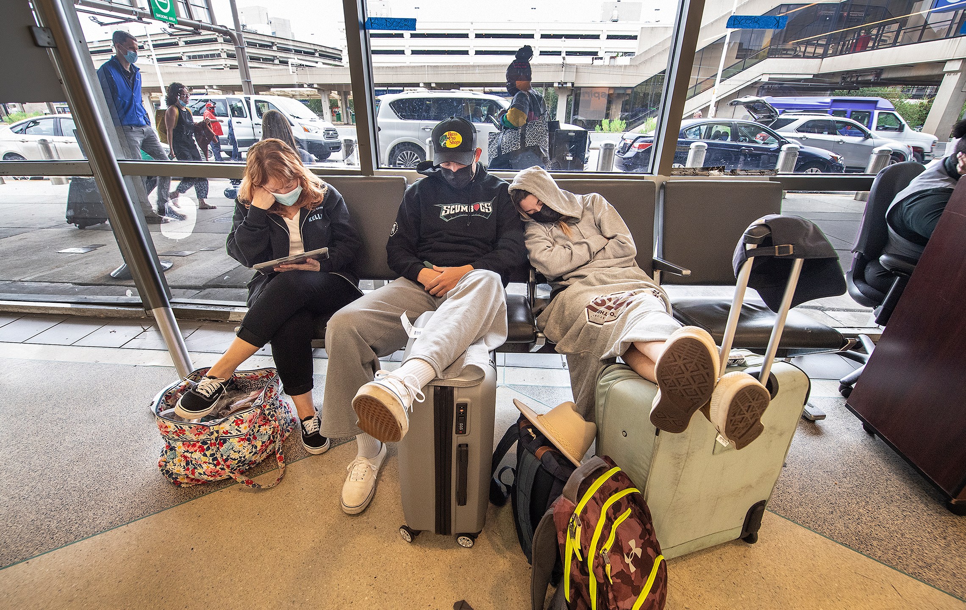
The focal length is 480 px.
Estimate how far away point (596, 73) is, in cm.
246.3
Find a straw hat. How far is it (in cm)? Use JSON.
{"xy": [563, 428], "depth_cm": 139.1}
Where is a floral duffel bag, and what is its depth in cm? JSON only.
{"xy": [224, 431], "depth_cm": 159.7}
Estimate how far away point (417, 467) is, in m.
1.347
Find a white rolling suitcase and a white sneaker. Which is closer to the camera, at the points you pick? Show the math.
White rolling suitcase: at (698, 456), depth ≈ 126.9 cm
White sneaker: at (684, 378), depth ≈ 110.5 cm
Comparison: 110.5 < 126.9
Closer to the camera: white sneaker
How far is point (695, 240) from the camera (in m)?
2.136
